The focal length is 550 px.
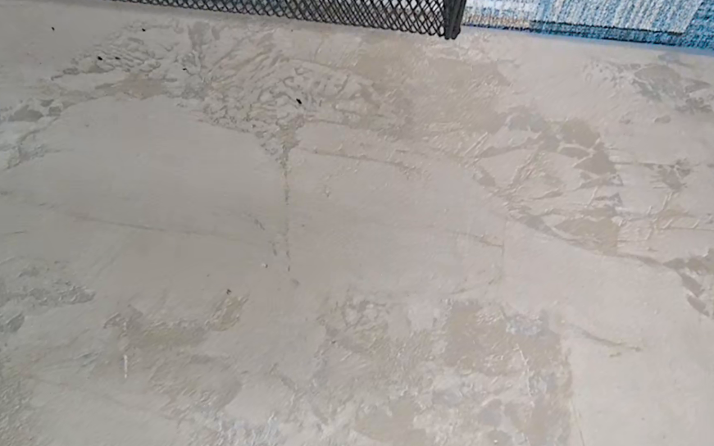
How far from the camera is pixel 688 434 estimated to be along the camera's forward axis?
28.8 centimetres

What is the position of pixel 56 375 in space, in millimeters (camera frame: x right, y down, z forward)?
(-155, 75, 290)

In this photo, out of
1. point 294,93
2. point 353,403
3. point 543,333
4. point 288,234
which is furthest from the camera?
point 294,93

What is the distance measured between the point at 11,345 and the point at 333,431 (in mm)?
174

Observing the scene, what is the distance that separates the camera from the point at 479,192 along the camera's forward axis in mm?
363

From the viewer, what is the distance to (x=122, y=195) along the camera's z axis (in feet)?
1.14

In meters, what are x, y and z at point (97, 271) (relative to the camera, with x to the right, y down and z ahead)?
(-0.147, 0.027, 0.321)

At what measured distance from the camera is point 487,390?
0.29m

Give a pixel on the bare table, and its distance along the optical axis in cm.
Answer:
(305, 297), 31.9 cm

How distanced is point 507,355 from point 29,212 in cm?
29.0

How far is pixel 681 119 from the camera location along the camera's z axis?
1.335 feet

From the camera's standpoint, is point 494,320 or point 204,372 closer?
point 204,372

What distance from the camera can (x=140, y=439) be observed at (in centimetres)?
27.5

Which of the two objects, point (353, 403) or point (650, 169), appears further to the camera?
point (650, 169)

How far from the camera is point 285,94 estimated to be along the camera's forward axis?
397mm

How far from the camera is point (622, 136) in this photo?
1.295 ft

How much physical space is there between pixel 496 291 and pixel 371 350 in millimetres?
84
